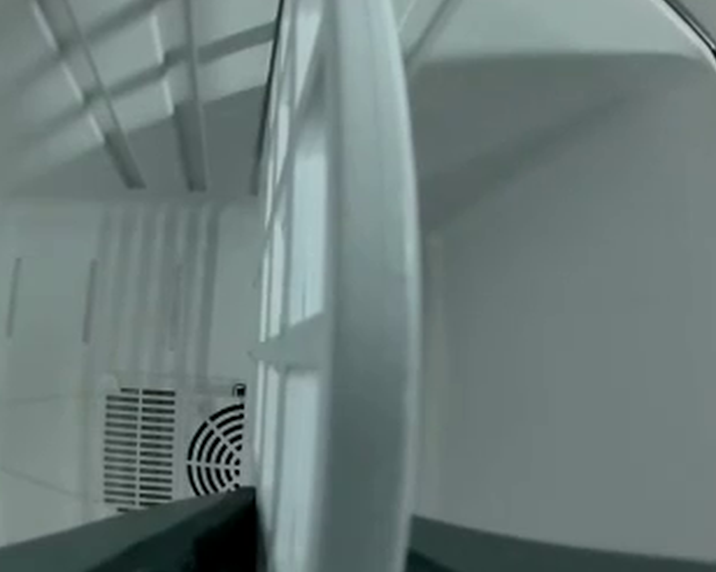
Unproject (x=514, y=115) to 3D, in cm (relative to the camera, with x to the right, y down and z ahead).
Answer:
(7.5, -7.9, 15.9)

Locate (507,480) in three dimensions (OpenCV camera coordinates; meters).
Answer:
(0.093, 0.110, 0.191)

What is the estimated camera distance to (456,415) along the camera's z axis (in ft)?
0.798

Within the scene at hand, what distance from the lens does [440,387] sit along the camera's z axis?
0.263 m

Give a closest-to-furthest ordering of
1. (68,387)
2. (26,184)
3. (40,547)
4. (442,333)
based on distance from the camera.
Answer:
(40,547) → (26,184) → (68,387) → (442,333)

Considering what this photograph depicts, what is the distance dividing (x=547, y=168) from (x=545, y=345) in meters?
0.090

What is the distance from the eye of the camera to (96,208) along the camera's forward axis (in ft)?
0.655

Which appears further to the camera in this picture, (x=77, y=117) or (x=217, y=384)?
(x=217, y=384)

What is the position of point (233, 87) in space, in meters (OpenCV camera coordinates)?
(-0.050, -0.088, 0.137)

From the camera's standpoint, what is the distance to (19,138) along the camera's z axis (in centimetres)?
12.0

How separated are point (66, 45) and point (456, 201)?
22.1 centimetres

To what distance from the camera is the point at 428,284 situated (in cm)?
27.4

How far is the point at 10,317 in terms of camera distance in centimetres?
16.5

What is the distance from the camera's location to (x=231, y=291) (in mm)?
222

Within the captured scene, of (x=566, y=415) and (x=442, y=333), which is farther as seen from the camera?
(x=442, y=333)

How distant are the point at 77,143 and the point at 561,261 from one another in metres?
0.251

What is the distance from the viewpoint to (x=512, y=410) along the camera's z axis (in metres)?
0.199

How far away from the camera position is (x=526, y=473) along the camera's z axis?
0.591 feet

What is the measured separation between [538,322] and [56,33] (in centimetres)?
26.7

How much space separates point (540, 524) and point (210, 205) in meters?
0.275

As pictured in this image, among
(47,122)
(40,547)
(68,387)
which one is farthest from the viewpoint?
(68,387)

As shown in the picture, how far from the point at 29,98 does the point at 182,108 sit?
7.6 centimetres

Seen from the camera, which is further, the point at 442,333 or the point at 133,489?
the point at 442,333
